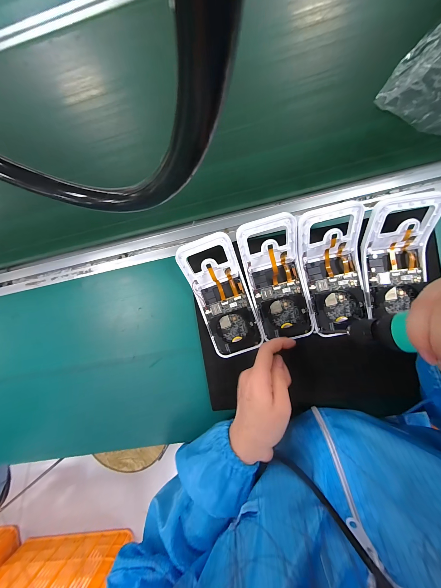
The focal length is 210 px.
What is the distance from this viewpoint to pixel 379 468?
200 mm

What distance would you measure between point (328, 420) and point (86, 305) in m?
0.95

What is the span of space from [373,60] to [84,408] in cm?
137.0

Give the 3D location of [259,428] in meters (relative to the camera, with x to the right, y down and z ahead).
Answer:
(0.043, 0.147, 0.234)

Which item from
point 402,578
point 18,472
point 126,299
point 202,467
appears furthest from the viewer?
point 18,472

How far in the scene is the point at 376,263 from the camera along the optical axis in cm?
29.9

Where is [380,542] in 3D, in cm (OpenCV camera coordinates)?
(12.4, 19.3, 16.6)

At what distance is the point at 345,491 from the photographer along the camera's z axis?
20.0 cm

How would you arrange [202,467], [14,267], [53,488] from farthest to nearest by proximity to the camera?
[53,488] > [14,267] > [202,467]

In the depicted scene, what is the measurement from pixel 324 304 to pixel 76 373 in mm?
1034

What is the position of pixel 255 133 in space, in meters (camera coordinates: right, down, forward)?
(0.057, -0.260, 0.347)

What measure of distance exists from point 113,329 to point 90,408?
36.0 centimetres

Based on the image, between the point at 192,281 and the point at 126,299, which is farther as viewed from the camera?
the point at 126,299

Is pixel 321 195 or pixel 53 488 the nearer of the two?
pixel 321 195

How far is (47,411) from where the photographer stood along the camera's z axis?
842 mm

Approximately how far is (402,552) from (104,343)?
1.10m

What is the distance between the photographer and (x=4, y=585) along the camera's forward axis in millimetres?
1076

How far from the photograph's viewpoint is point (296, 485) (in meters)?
0.22

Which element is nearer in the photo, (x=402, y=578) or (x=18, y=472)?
(x=402, y=578)

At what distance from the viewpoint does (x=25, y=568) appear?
44.04 inches

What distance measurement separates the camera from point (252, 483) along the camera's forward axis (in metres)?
0.24

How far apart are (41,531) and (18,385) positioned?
4.518 feet

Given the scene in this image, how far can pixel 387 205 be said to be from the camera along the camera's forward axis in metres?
0.25
